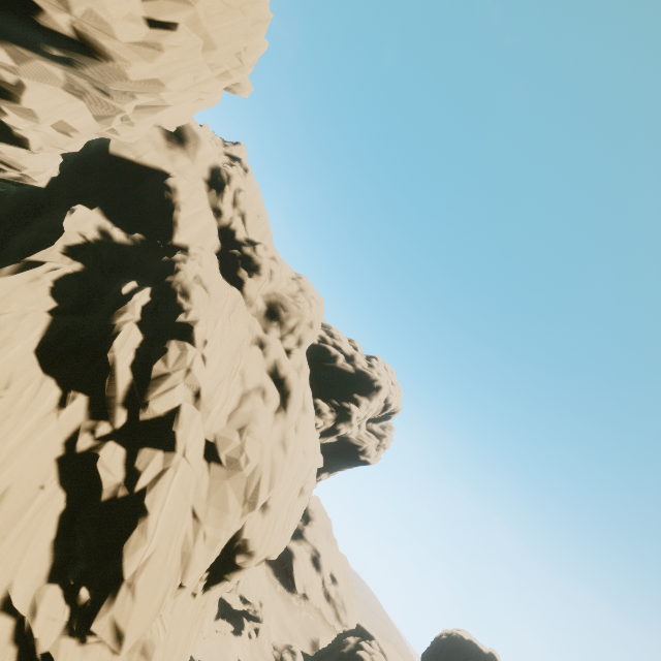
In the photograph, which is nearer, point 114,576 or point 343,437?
point 114,576

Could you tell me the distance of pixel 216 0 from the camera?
11859 millimetres

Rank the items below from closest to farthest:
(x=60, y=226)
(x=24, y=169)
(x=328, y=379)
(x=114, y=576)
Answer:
1. (x=114, y=576)
2. (x=24, y=169)
3. (x=60, y=226)
4. (x=328, y=379)

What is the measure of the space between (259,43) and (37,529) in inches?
907

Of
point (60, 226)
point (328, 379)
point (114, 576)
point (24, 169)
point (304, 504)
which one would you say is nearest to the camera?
point (114, 576)

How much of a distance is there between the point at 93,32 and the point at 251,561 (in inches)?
1062

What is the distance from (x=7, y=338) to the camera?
13.8 meters

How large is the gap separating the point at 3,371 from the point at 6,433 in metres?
2.49

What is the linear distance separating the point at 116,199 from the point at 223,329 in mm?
12685

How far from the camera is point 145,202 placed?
25.8 m

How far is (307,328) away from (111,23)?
24622mm

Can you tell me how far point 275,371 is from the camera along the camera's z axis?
2634 centimetres

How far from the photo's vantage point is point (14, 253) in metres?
19.5

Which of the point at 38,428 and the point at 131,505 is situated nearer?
the point at 38,428

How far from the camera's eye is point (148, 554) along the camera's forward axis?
13953 mm

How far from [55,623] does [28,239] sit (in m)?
19.3

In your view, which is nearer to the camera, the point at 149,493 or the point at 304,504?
the point at 149,493

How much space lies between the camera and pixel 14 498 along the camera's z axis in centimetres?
1208

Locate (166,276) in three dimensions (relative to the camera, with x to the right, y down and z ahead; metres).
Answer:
(-10.92, -3.62, 22.05)

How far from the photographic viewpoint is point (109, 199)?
2369 centimetres

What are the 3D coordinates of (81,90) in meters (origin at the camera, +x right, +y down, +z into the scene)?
(-10.79, -10.39, 14.30)

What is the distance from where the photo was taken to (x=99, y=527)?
13.8 metres

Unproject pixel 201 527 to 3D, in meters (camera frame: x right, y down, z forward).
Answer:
(-6.37, 9.75, 16.38)
